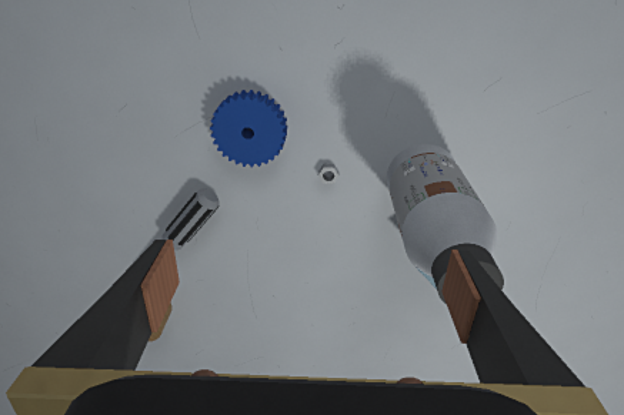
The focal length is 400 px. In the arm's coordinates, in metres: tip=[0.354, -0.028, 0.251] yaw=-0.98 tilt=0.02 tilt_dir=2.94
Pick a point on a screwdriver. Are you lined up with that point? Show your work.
Screwdriver: at (192, 217)
Where the gripper would land: (320, 99)
Error right in the picture ≈ -0.089 m
Error up in the picture ≈ -0.084 m
Picture right, in the arm's axes = (cos(yaw), sin(yaw)) = (cos(-0.98), sin(-0.98)) = (0.557, -0.830)
Picture up, in the arm's axes = (-sin(yaw), cos(yaw)) = (0.830, 0.557)
Move = error right × picture right + error up × picture up = -0.089 × (0.557, -0.830) + (-0.084) × (0.830, 0.557) = (-0.119, 0.027) m
Target = tip + move = (0.354, -0.028) + (-0.119, 0.027) = (0.235, -0.001) m
Distance to move = √((-0.119)² + 0.027²) = 0.122 m
Lined up (within 0.02 m)? 0.122 ≥ 0.02, so no
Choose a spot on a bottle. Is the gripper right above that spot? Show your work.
Bottle: at (439, 213)
Where the gripper would land: (320, 99)
Error right in the picture ≈ 0.063 m
Error up in the picture ≈ -0.032 m
Picture right, in the arm's axes = (cos(yaw), sin(yaw)) = (cos(-0.98), sin(-0.98)) = (0.557, -0.830)
Picture up, in the arm's axes = (-sin(yaw), cos(yaw)) = (0.830, 0.557)
Move = error right × picture right + error up × picture up = 0.063 × (0.557, -0.830) + (-0.032) × (0.830, 0.557) = (0.009, -0.070) m
Target = tip + move = (0.354, -0.028) + (0.009, -0.070) = (0.363, -0.098) m
Distance to move = √(0.009² + (-0.070)²) = 0.071 m
Lined up (within 0.02 m)? 0.071 ≥ 0.02, so no
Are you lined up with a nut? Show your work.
Nut: at (329, 178)
Where the gripper would land: (320, 99)
Error right in the picture ≈ 0.008 m
Error up in the picture ≈ -0.056 m
Picture right, in the arm's axes = (cos(yaw), sin(yaw)) = (cos(-0.98), sin(-0.98)) = (0.557, -0.830)
Picture up, in the arm's axes = (-sin(yaw), cos(yaw)) = (0.830, 0.557)
Move = error right × picture right + error up × picture up = 0.008 × (0.557, -0.830) + (-0.056) × (0.830, 0.557) = (-0.042, -0.038) m
Target = tip + move = (0.354, -0.028) + (-0.042, -0.038) = (0.312, -0.066) m
Distance to move = √((-0.042)² + (-0.038)²) = 0.057 m
Lined up (within 0.02 m)? 0.057 ≥ 0.02, so no
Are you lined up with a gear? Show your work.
Gear: at (243, 139)
Where the gripper would land: (320, 99)
Error right in the picture ≈ -0.049 m
Error up in the picture ≈ -0.023 m
Picture right, in the arm's axes = (cos(yaw), sin(yaw)) = (cos(-0.98), sin(-0.98)) = (0.557, -0.830)
Picture up, in the arm's axes = (-sin(yaw), cos(yaw)) = (0.830, 0.557)
Move = error right × picture right + error up × picture up = -0.049 × (0.557, -0.830) + (-0.023) × (0.830, 0.557) = (-0.046, 0.028) m
Target = tip + move = (0.354, -0.028) + (-0.046, 0.028) = (0.308, 0.000) m
Distance to move = √((-0.046)² + 0.028²) = 0.054 m
Lined up (within 0.02 m)? 0.054 ≥ 0.02, so no
